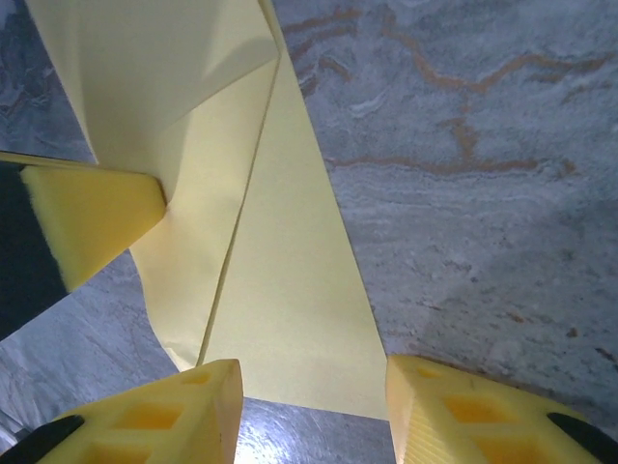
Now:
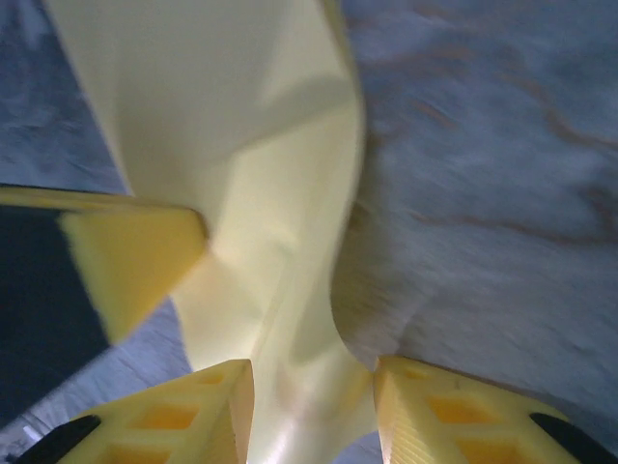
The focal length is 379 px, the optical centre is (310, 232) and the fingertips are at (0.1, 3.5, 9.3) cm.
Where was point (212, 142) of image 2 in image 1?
[165, 107]
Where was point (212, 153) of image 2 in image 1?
[165, 118]
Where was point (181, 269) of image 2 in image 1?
[141, 231]
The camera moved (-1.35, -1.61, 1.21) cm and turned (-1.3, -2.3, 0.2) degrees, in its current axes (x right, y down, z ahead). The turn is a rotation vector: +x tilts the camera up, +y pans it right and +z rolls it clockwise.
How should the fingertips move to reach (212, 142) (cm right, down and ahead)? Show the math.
Match in image 1: (165, 107)
Lens distortion: small
Without the rotation = (165, 107) rotated by (1.3, 2.3, -0.2) degrees = (181, 100)
Disparity in y = 100 − 142 = -42 px
Pixels from centre = 100 − 232 = -132 px
Depth = (focal length × move down − pixels from centre × move ahead) / disparity = (379 × (-1.61) − (-132) × 1.21) / (-42) = (-610.19 − (-159.72)) / (-42) = -450.47 / (-42) = 10.7 cm
Right of the camera = (x − centre x) × depth / focal length = (212 − 310) × 10.7 / 379 = -2.8 cm
Down from the camera = (y − centre y) × depth / focal length = (142 − 232) × 10.7 / 379 = -2.5 cm
Offset = (right, down, depth) − fingertips = (-2.8, -2.5, 10.7) − (0.1, 3.5, 9.3) = (-2.9, -6.0, 1.4) cm
Would the fingertips close on that exact spot? no
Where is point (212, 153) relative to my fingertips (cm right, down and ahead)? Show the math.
Match in image 1: (165, 118)
Lens distortion: small
Without the rotation = (165, 118) rotated by (1.3, 2.3, -0.2) degrees = (181, 111)
Disparity in y = 111 − 153 = -42 px
Pixels from centre = 111 − 232 = -121 px
Depth = (focal length × move down − pixels from centre × move ahead) / disparity = (379 × (-1.61) − (-121) × 1.21) / (-42) = (-610.19 − (-146.41)) / (-42) = -463.78 / (-42) = 11.0 cm
Right of the camera = (x − centre x) × depth / focal length = (212 − 310) × 11.0 / 379 = -2.8 cm
Down from the camera = (y − centre y) × depth / focal length = (153 − 232) × 11.0 / 379 = -2.3 cm
Offset = (right, down, depth) − fingertips = (-2.8, -2.3, 11.0) − (0.1, 3.5, 9.3) = (-2.9, -5.8, 1.7) cm
Would the fingertips close on that exact spot? no
